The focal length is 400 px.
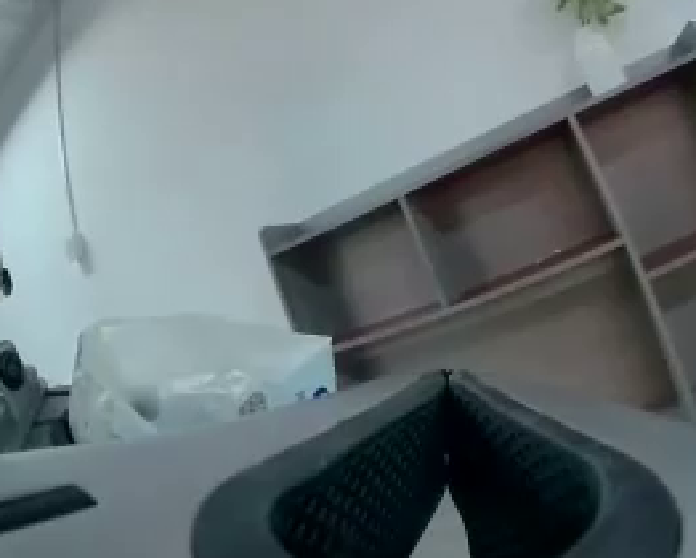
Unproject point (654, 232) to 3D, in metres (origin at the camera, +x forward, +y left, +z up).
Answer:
(0.572, -0.533, 0.059)

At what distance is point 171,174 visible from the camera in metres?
1.151

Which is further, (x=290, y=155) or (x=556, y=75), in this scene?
(x=290, y=155)

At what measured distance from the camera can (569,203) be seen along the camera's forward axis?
64.2cm

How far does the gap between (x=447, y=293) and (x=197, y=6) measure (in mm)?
1093

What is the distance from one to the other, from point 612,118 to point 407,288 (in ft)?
1.713

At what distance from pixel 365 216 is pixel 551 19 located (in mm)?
530

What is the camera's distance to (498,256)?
0.730 metres

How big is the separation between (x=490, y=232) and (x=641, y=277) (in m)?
0.299

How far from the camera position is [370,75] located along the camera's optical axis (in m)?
0.795

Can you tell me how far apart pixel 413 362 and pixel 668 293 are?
1.708 feet

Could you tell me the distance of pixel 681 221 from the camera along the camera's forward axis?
0.544 metres

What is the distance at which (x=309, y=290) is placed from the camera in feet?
2.908

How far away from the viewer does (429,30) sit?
0.713 meters

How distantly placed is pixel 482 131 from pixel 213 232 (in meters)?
0.741

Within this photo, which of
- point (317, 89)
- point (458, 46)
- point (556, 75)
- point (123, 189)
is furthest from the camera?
point (123, 189)

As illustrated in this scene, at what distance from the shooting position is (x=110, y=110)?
1.294 meters

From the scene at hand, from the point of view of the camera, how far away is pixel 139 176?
4.046 ft

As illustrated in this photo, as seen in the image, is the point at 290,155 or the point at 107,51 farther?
the point at 107,51

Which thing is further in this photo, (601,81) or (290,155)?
(290,155)

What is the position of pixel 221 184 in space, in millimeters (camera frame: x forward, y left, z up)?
(1051, 336, 235)

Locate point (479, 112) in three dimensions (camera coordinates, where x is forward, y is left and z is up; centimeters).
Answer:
(69.5, -24.6, 31.7)

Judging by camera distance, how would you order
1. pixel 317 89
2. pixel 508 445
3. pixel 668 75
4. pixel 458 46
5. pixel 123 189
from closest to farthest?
1. pixel 508 445
2. pixel 668 75
3. pixel 458 46
4. pixel 317 89
5. pixel 123 189
